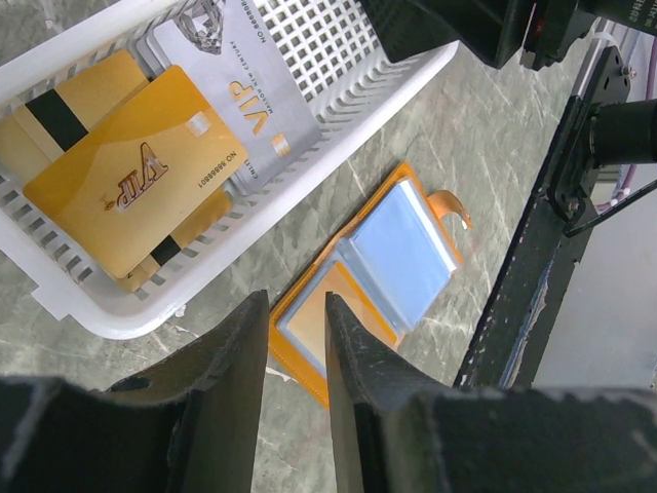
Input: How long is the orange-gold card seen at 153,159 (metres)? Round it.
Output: 0.08
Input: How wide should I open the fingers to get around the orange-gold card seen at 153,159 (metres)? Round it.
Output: 0.05
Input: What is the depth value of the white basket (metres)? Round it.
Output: 0.29
